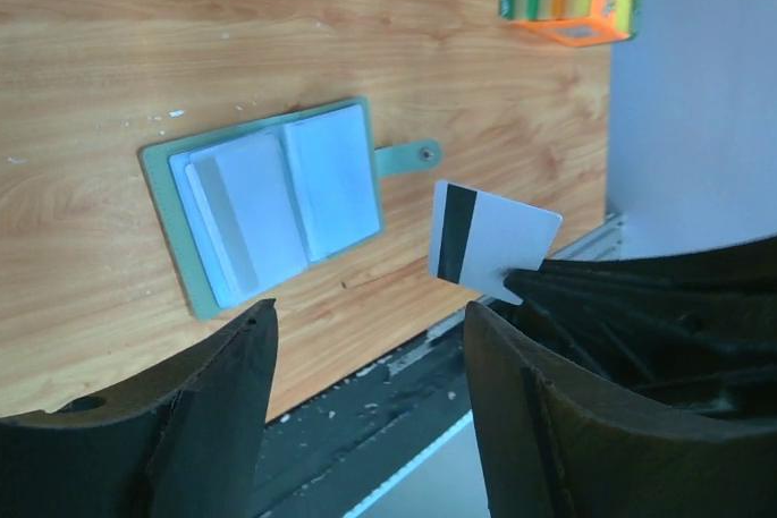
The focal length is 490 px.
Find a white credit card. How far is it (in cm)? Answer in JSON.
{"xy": [493, 234], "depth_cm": 22.4}
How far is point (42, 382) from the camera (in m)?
0.242
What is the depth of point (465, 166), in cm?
45.3
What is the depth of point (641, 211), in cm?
71.9
